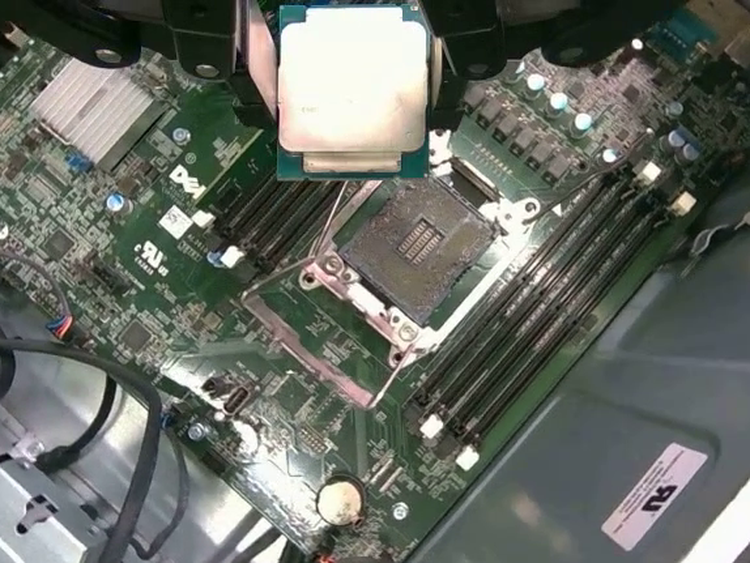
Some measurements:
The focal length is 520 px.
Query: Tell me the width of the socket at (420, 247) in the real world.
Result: 4.8 centimetres
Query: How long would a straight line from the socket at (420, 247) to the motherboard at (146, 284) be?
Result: 13.2 centimetres
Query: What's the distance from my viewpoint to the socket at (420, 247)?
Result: 24.3 centimetres
